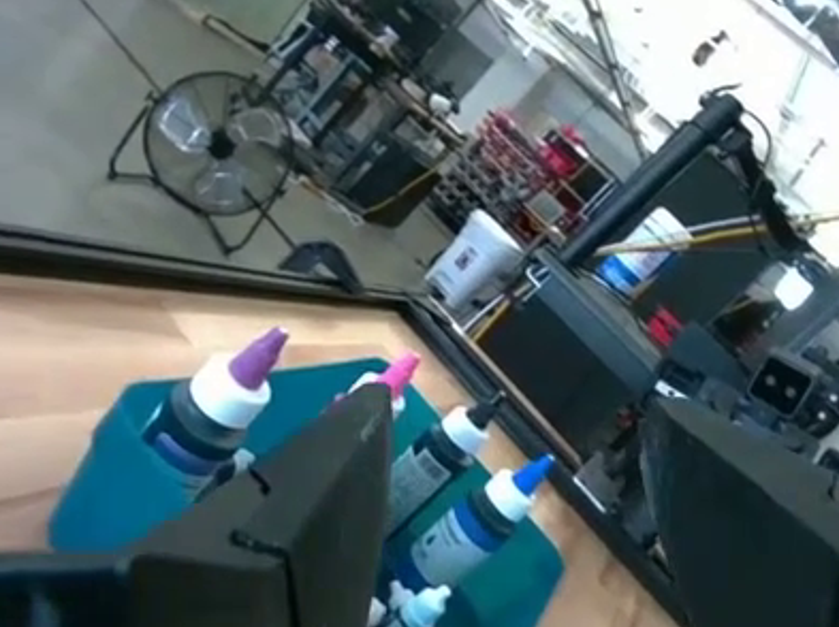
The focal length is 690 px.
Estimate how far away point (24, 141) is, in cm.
239.5
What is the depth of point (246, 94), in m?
3.072
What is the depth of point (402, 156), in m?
4.563
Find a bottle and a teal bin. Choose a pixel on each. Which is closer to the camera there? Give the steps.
Bottle: at (477, 525), depth ~ 39.6 cm
Teal bin: at (124, 493), depth ~ 26.0 cm
Compare the depths: 26.0 < 39.6
Closer to the camera: teal bin
